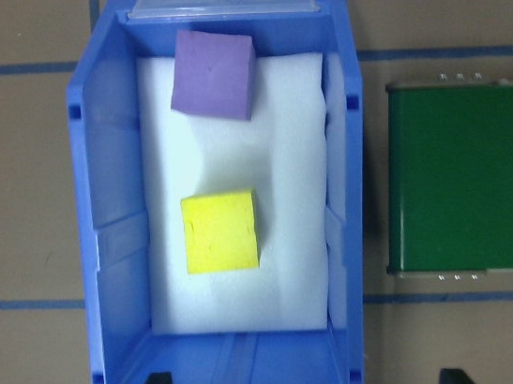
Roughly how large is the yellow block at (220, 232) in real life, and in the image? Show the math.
Physical size ≈ 6.3 cm
Endpoints: (216, 194), (224, 270)
Size in pixels = √((224 - 216)² + (270 - 194)²) = 76 px
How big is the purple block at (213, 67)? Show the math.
Physical size ≈ 6.6 cm
Endpoints: (209, 116), (217, 34)
Size in pixels = √((217 - 209)² + (116 - 34)²) = 82 px
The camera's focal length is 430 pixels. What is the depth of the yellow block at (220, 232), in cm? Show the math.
Distance from the camera = focal length × physical size / size in pixels = 430 × 6.3 / 76 = 35.6 cm
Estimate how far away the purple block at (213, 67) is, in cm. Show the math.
Distance from the camera = focal length × physical size / size in pixels = 430 × 6.6 / 82 = 34.6 cm
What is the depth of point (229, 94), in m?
0.361
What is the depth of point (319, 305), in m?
0.421
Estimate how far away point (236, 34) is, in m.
0.369
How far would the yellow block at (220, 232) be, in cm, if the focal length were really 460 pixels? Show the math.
Distance from the camera = focal length × physical size / size in pixels = 460 × 6.3 / 76 = 38.1 cm
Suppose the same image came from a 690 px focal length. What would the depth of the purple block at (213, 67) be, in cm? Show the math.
Distance from the camera = focal length × physical size / size in pixels = 690 × 6.6 / 82 = 55.5 cm
